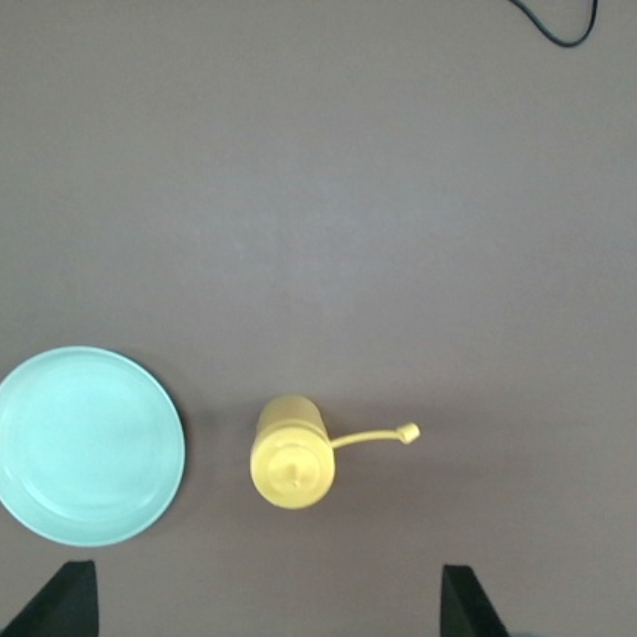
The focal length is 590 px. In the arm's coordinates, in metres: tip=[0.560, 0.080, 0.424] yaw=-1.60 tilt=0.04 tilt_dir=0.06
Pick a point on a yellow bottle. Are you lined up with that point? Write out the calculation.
Yellow bottle: pixel (290, 463)
Where the gripper would land: (298, 404)
Gap right in the picture ≈ -0.004 m
Gap up in the picture ≈ -0.028 m
Picture right, in the arm's axes = (cos(yaw), sin(yaw)) = (cos(-1.60), sin(-1.60)) = (-0.029, -1.000)
Picture up, in the arm's axes = (-sin(yaw), cos(yaw)) = (1.000, -0.029)
Move = gap right · picture right + gap up · picture up = -0.004 · (-0.029, -1.000) + (-0.028) · (1.000, -0.029) = (-0.028, 0.005) m
New position = tip + move = (0.560, 0.080) + (-0.028, 0.005) = (0.532, 0.085) m
Distance to move = √((-0.028)² + 0.005²) = 0.028 m
Lined up (within 0.02 m)? 0.028 ≥ 0.02, so no
